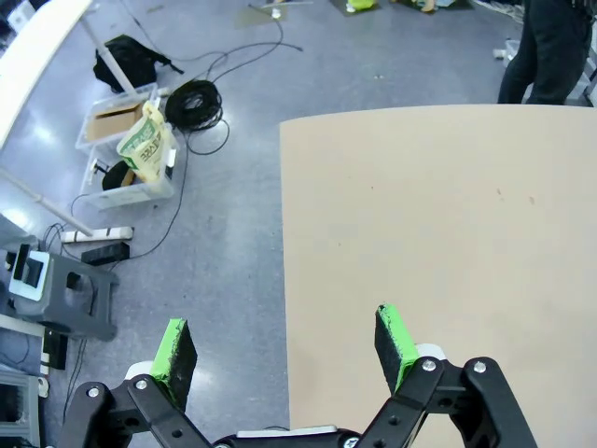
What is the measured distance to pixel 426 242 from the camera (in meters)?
0.42

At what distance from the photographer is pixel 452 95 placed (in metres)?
1.55

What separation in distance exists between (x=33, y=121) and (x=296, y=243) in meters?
3.04

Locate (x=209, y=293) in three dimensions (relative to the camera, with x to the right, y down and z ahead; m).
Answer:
(-0.369, 0.270, 1.358)

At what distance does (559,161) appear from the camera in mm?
429

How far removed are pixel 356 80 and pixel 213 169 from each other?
88.8 centimetres

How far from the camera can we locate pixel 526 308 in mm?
364

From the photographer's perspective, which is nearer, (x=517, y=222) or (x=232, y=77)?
(x=517, y=222)

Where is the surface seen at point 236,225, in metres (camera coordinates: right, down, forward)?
(-0.269, -0.014, 1.458)

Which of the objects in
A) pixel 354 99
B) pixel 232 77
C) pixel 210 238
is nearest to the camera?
pixel 210 238

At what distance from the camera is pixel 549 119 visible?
460mm

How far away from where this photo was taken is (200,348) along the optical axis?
1.27m

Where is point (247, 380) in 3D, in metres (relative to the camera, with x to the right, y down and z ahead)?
(-0.193, 0.581, 1.198)

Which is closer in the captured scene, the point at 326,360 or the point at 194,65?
the point at 326,360

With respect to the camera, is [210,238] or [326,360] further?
[210,238]

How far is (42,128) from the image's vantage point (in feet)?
6.92

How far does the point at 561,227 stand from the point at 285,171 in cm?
42.8

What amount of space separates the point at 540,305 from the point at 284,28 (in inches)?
85.61

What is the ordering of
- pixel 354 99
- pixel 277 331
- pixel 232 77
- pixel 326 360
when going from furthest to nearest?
pixel 232 77 > pixel 354 99 > pixel 277 331 > pixel 326 360

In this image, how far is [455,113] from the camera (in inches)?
19.34

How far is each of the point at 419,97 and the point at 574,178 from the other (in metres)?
1.32

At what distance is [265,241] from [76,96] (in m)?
2.12

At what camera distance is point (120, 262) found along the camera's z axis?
1.49 m
